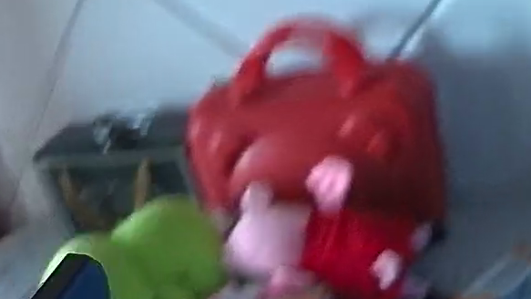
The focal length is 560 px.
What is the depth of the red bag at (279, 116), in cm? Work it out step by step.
Actual size ≈ 28.8 cm
Edge pixels: (191, 111), (436, 125)
Size in the image = √((436 − 191)² + (125 − 111)²) = 245 px
Depth = focal length × actual size / size in the image = 560 × 28.8 / 245 = 65.8 cm
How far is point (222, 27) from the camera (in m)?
0.75
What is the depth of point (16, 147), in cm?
90.3
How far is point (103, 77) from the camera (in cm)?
81.5
